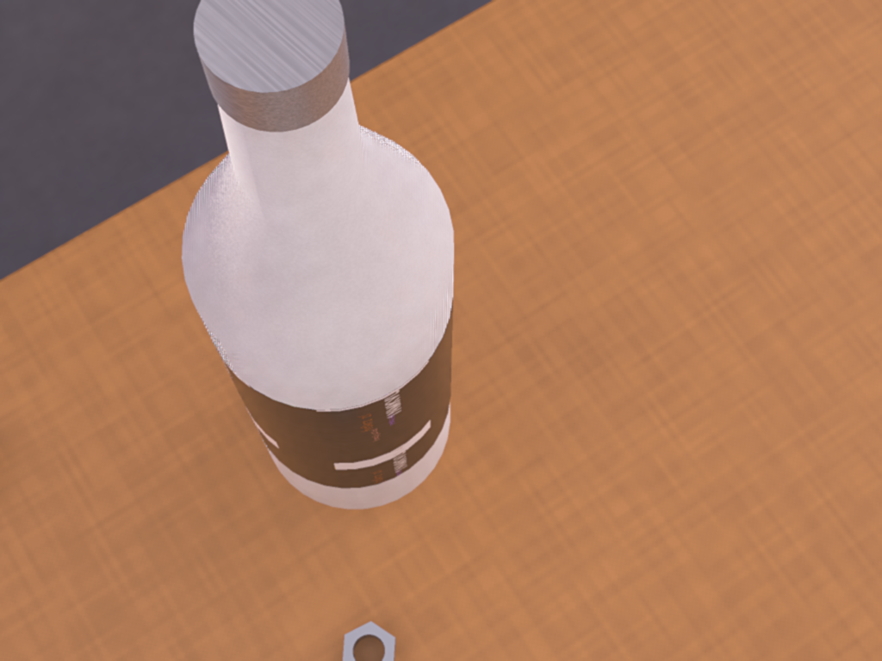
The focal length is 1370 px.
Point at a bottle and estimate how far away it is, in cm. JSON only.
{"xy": [319, 260], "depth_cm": 33.7}
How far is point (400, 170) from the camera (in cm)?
35.6
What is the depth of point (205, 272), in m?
0.362
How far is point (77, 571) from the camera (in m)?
0.537
